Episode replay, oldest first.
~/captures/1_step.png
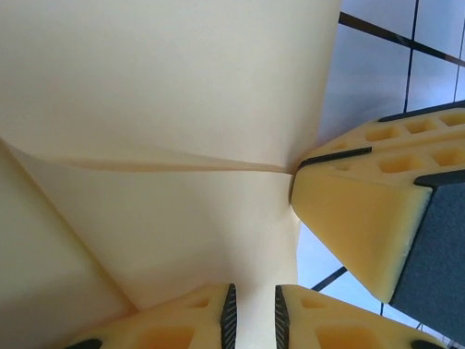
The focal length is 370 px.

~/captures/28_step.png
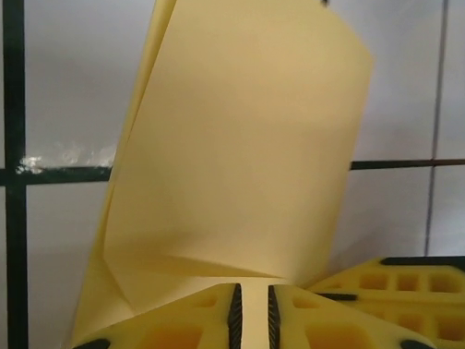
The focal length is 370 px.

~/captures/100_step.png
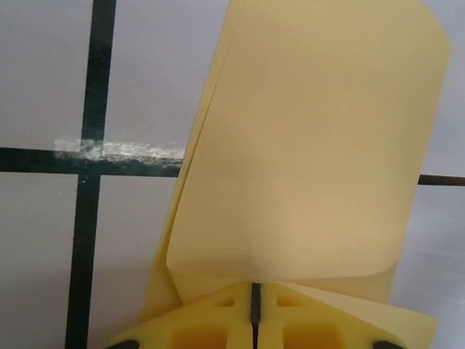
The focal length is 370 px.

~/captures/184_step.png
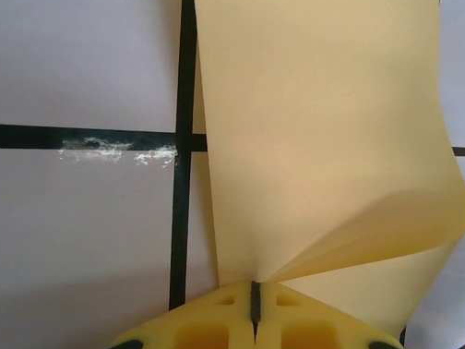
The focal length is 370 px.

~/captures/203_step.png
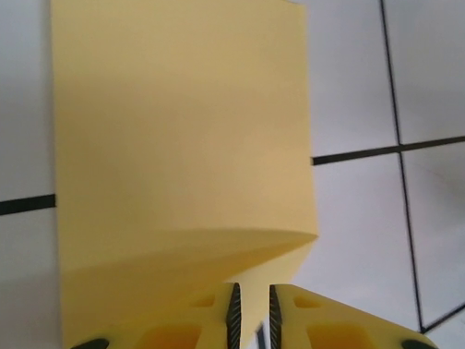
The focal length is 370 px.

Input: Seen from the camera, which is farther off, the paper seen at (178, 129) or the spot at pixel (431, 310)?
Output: the spot at pixel (431, 310)
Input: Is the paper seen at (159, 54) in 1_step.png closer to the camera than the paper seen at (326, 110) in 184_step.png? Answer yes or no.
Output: yes
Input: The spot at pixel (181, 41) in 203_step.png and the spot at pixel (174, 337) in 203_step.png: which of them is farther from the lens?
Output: the spot at pixel (181, 41) in 203_step.png
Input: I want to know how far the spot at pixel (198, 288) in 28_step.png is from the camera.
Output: around 11.5 cm
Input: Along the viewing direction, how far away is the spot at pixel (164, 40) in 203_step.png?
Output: around 12.7 cm
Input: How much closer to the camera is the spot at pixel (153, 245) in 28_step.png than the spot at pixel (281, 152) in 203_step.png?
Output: 4.6 cm
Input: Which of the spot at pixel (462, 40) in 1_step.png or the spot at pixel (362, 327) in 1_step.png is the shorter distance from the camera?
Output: the spot at pixel (362, 327) in 1_step.png
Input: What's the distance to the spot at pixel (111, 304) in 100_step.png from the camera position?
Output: around 7.5 cm
